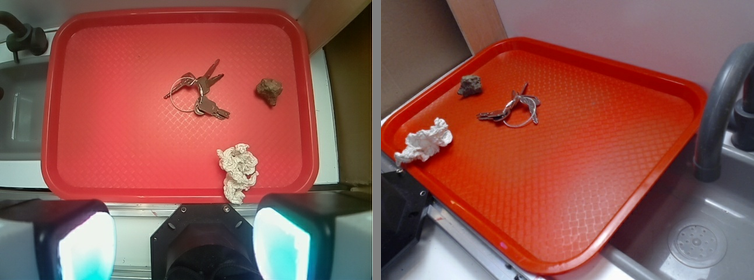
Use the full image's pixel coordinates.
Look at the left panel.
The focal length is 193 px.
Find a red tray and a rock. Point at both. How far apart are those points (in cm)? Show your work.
Red tray: pixel (175, 195), depth ≈ 27.0 cm
Rock: pixel (269, 89), depth ≈ 27.9 cm
Offset across the image ≈ 20.5 cm
Depth offset = 27.9 - 27.0 = 0.9 cm
Distance = √(offset across the image² + depth offset²) = √(20.5² + 0.9²) = 20.5 cm
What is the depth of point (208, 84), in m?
0.296
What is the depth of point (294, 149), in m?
0.285
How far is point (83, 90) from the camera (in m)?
0.303
